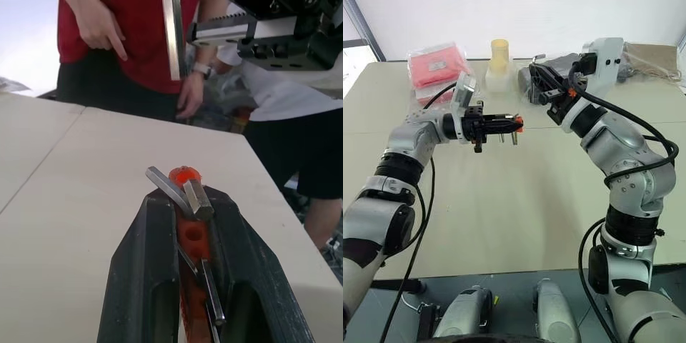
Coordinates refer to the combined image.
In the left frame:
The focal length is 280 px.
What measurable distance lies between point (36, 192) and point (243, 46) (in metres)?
0.305

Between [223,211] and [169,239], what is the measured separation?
0.066 ft

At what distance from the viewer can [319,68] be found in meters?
0.136

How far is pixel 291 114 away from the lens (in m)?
0.824

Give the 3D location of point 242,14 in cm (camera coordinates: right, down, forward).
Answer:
(3.4, -7.6, 13.7)

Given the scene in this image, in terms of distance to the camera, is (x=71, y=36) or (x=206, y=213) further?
(x=71, y=36)

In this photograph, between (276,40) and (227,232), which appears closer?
(227,232)

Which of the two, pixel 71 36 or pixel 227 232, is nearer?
pixel 227 232

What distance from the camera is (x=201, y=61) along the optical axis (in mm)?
760

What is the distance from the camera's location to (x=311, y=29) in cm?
11.9

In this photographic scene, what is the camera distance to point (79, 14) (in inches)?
21.56

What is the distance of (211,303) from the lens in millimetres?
63

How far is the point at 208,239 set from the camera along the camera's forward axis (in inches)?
2.96

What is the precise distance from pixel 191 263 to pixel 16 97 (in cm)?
69.4

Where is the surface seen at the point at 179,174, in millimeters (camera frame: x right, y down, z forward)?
(2, 1, 84)

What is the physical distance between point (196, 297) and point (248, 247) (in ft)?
0.057

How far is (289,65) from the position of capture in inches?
5.41
